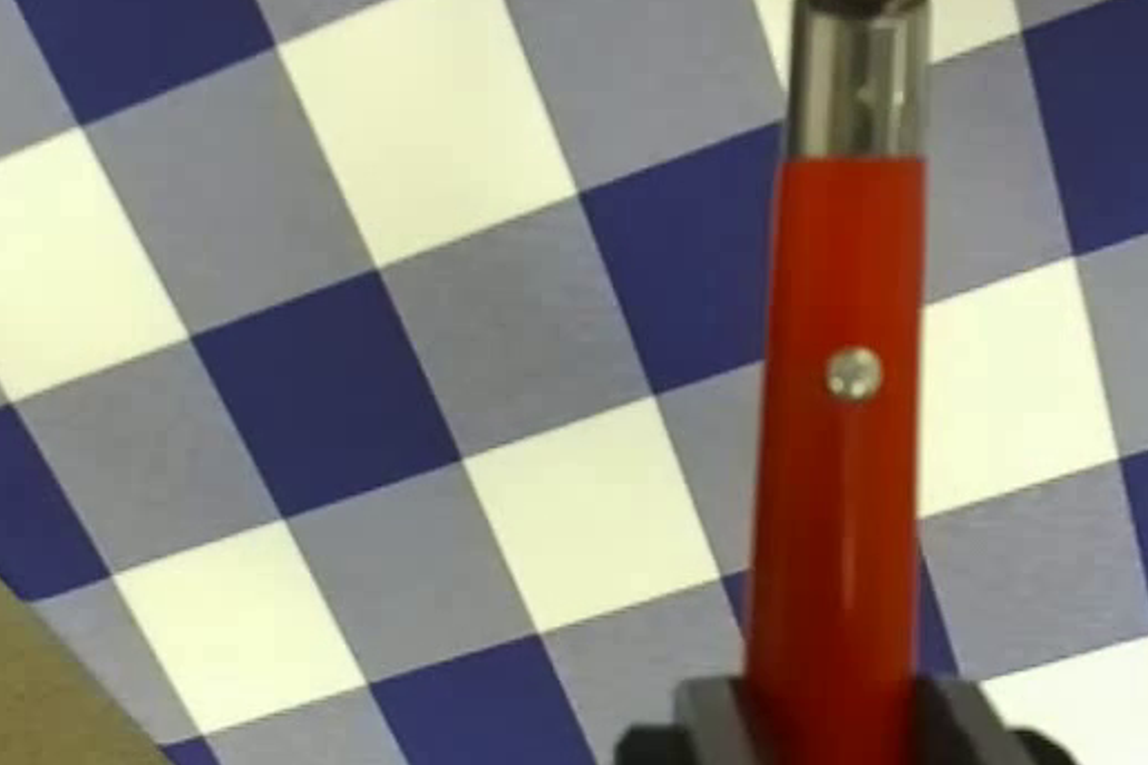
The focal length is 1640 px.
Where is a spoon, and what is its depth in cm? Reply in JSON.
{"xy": [843, 456], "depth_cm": 15.5}
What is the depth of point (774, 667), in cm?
16.0
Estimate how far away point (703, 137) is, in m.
0.295
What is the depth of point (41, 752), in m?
1.294
